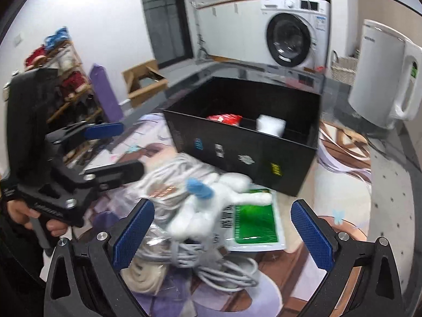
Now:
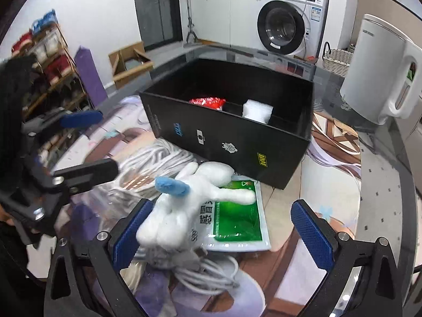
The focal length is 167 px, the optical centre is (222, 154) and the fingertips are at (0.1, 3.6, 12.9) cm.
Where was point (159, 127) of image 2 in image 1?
[182, 142]
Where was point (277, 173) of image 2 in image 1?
[290, 181]
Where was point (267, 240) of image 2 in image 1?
[283, 241]
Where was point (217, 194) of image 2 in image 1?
[237, 199]
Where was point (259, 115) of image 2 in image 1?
[273, 129]
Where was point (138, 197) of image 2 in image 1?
[164, 204]
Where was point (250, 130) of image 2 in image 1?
[264, 143]
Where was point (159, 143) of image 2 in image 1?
[182, 157]
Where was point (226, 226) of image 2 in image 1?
[246, 229]
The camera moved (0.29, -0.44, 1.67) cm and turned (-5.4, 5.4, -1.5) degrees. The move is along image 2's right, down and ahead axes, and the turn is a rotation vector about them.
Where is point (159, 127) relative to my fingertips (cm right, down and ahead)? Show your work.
In image 1: (182, 142)
Lens distortion: small
Corrected for the turn = (182, 142) rotated by (5.4, -5.4, 1.5) degrees = (165, 124)
Disparity in x = 165 - 159 = 6 px, too small to triangulate
Depth: about 18.9 cm
Right of the camera: about -7.7 cm
Down from the camera: about -3.3 cm
From the fingertips = (right, down, depth) - fingertips = (-7.7, -3.3, 18.9) - (0.1, 3.6, 12.9) = (-7.8, -6.9, 6.0) cm
If I closed now, would that point be between the fingertips? no
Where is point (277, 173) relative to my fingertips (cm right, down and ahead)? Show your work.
In image 1: (290, 181)
Lens distortion: small
Corrected for the turn = (290, 181) rotated by (5.4, -5.4, 1.5) degrees = (271, 166)
Disparity in y = 166 - 173 = -7 px, too small to triangulate
Depth: about 15.1 cm
Right of the camera: about 5.1 cm
Down from the camera: about 1.8 cm
From the fingertips = (right, down, depth) - fingertips = (5.1, 1.8, 15.1) - (0.1, 3.6, 12.9) = (5.0, -1.8, 2.2) cm
If I closed now, would that point be between the fingertips? no
